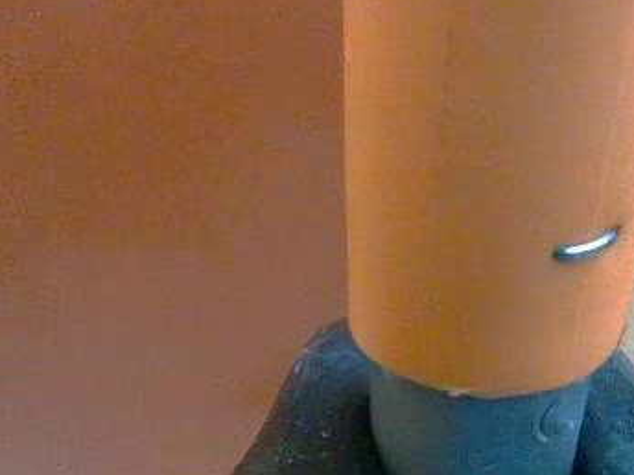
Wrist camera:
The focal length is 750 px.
depth at the surface at (x=336, y=387) ... 7.2 centimetres
the surface at (x=434, y=398) distance from lens ... 6.0 centimetres
3D dist the surface at (x=581, y=376) to the surface at (x=402, y=258) ... 1.8 centimetres
